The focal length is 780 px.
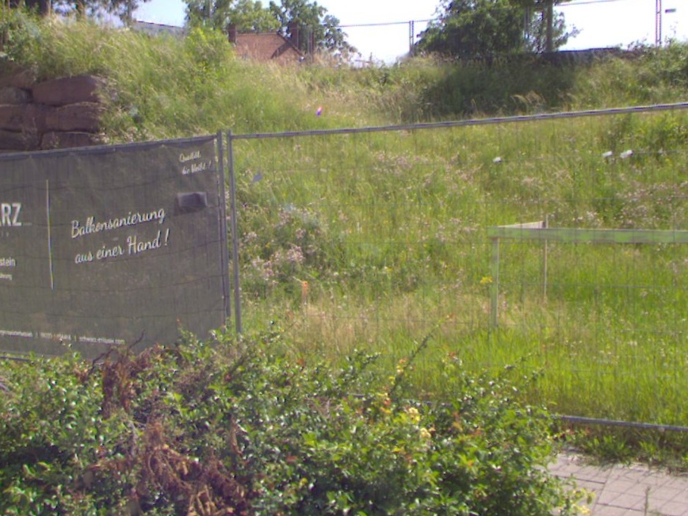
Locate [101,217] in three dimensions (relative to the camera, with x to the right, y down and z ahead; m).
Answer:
(-1.96, -0.31, 6.09)

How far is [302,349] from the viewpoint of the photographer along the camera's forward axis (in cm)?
698

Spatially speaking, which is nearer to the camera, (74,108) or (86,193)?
(86,193)

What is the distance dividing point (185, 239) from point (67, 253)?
3.91 ft

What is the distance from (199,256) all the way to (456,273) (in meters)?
4.49

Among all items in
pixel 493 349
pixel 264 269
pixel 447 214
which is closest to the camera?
pixel 493 349

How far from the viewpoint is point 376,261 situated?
32.5 feet

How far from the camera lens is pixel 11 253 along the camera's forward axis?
6610 mm

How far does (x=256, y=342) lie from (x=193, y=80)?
913 cm

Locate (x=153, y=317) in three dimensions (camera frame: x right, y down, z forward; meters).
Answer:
(-1.50, 0.45, 6.01)

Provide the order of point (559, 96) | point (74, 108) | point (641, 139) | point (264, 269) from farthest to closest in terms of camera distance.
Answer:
point (559, 96)
point (641, 139)
point (74, 108)
point (264, 269)

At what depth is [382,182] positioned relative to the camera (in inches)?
483

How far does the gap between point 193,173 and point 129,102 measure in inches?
337

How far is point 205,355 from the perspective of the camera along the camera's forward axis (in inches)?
235

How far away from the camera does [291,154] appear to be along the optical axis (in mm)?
13215

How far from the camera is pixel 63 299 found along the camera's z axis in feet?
20.8

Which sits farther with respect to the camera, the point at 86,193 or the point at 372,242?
the point at 372,242

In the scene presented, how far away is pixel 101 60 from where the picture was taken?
1412 cm

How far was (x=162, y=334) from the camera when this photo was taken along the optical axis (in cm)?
609

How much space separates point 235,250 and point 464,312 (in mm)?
2650

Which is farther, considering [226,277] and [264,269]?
[264,269]

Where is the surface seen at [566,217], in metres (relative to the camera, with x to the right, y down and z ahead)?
(3.31, -0.60, 12.28)

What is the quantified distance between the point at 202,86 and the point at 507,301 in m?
8.61
